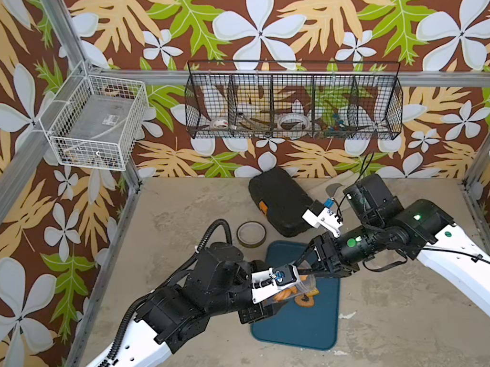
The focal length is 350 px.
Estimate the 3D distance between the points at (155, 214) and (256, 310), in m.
0.661
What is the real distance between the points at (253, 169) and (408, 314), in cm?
68.7
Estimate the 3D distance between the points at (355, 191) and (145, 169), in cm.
89.6
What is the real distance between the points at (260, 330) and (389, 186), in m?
0.678
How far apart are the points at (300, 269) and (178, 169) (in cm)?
77.8
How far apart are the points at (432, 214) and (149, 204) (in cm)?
95.3
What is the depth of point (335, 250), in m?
0.600
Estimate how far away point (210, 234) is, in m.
0.542
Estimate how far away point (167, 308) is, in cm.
50.3
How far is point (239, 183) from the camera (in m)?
1.241
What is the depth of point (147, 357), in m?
0.460
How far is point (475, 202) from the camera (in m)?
1.243
